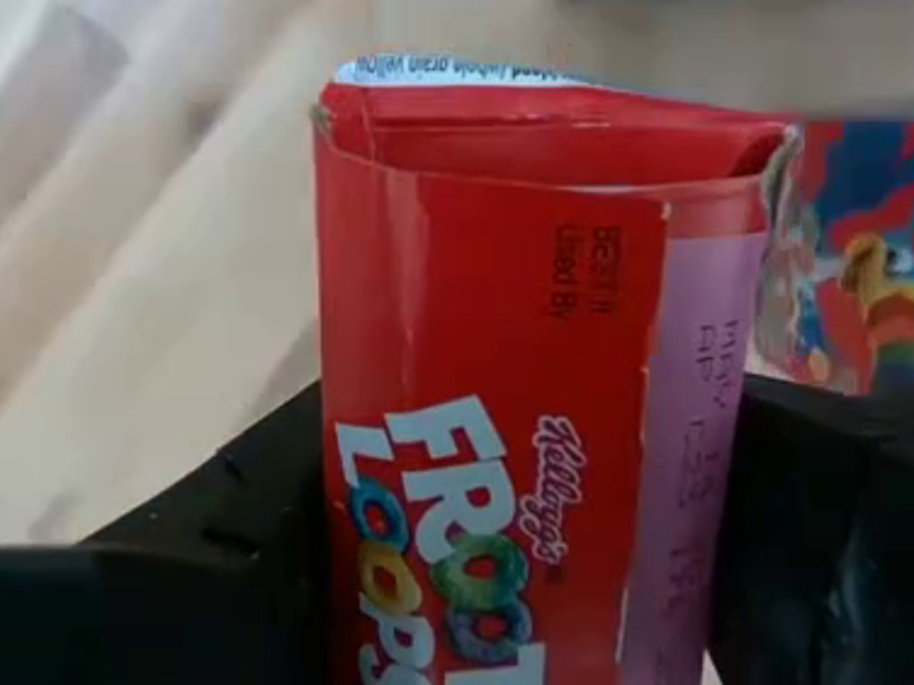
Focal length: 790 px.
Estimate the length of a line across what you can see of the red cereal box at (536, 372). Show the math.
Physical size ≈ 3.6 cm
Edge pixels: (324, 368), (739, 376)
Apparent size = √((739 − 324)² + (376 − 368)²) = 415 px
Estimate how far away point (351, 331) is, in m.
0.067
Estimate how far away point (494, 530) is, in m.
0.067
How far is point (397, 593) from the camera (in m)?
0.069
